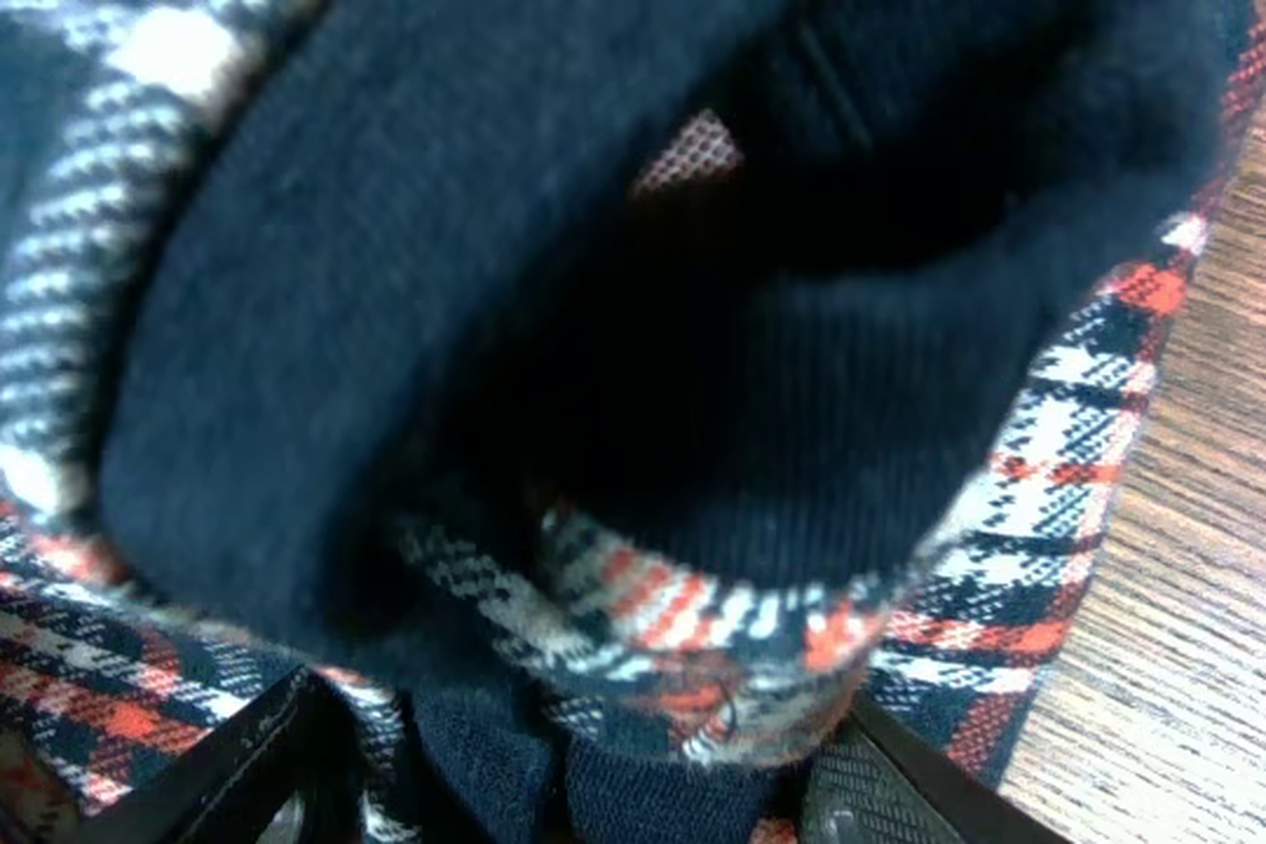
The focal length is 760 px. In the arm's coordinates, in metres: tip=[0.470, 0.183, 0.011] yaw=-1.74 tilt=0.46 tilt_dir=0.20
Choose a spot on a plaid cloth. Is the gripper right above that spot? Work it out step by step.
Plaid cloth: at (31, 683)
Where the gripper would land: (577, 698)
Offset right in the image ≈ -0.086 m
Offset up in the image ≈ -0.007 m
Image right, in the arm's axes = (cos(yaw), sin(yaw)) = (cos(-1.74), sin(-1.74)) = (-0.168, -0.986)
Image up, in the arm's axes = (-sin(yaw), cos(yaw)) = (0.986, -0.168)
Move = offset right × image right + offset up × image up = -0.086 × (-0.168, -0.986) + (-0.007) × (0.986, -0.168) = (0.008, 0.086) m
Goal = tip + move = (0.470, 0.183) + (0.008, 0.086) = (0.478, 0.269) m
Distance to move = √(0.008² + 0.086²) = 0.086 m
Lined up (within 0.02 m)? 0.086 ≥ 0.02, so no
